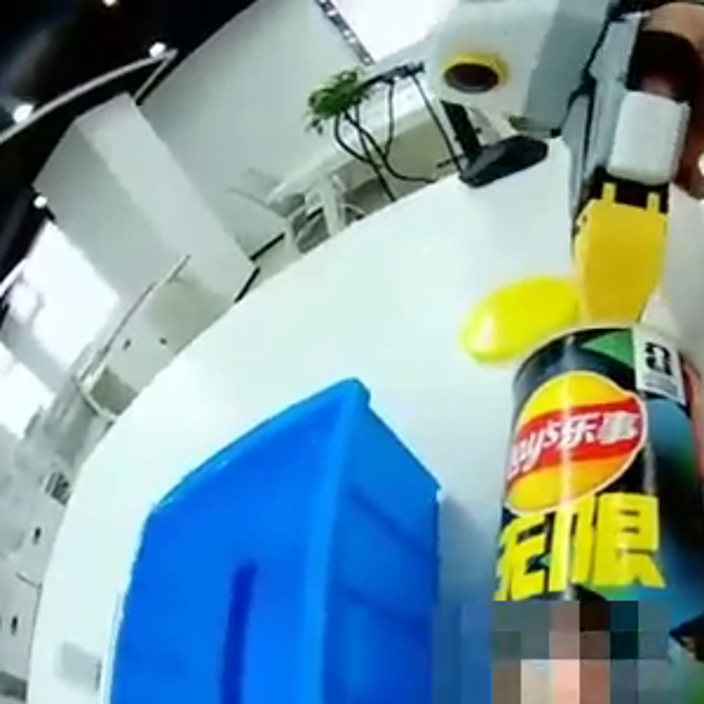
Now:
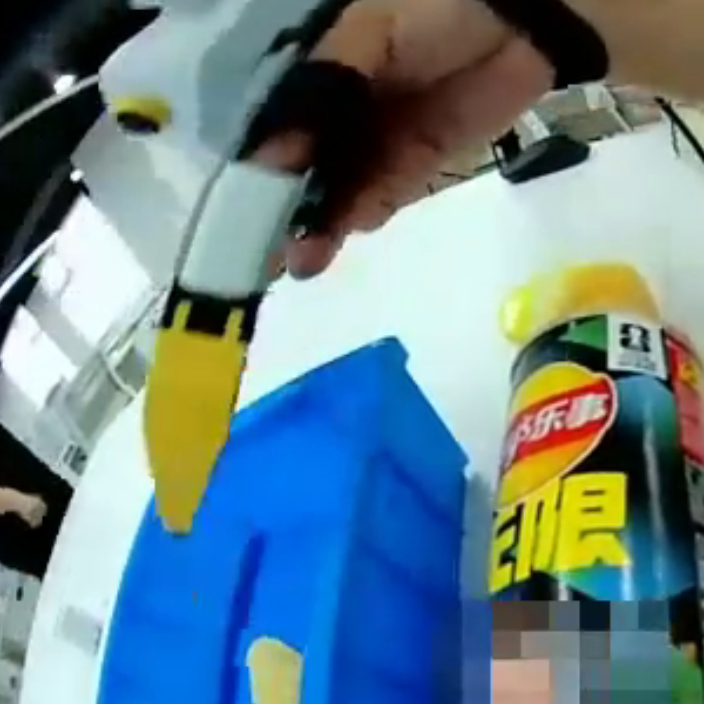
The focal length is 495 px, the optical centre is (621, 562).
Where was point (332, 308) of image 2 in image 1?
[301, 327]
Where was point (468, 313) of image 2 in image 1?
[433, 328]
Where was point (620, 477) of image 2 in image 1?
moved
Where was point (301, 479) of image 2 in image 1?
[280, 510]
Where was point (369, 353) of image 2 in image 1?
[333, 393]
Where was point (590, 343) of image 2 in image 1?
moved
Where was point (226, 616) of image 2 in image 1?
[222, 645]
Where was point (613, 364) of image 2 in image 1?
moved
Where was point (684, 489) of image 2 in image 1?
moved
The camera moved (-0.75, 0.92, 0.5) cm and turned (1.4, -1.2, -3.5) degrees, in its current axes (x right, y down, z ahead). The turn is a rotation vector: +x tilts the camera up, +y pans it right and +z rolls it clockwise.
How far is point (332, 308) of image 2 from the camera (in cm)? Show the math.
Match in image 1: (301, 327)
Lens distortion: too large to triangulate
Depth ≈ 35.0 cm
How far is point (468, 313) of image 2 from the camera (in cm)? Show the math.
Match in image 1: (433, 328)
Lens distortion: too large to triangulate
Depth ≈ 27.6 cm
